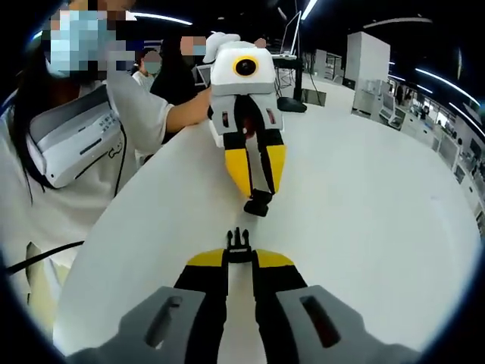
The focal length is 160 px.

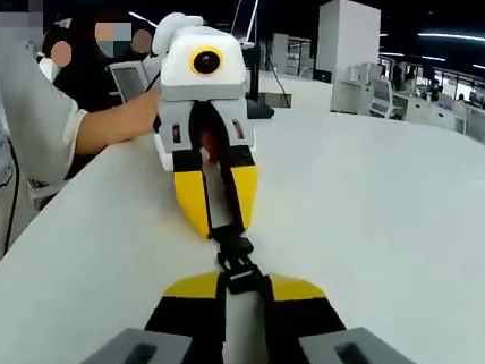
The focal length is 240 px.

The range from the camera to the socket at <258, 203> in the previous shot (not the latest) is 14.9cm.
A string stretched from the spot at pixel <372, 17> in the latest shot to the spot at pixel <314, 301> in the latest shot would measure 560.6cm.
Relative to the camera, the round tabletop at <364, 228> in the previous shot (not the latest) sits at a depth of 14.2cm.
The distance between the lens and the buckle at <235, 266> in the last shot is 13.9cm.
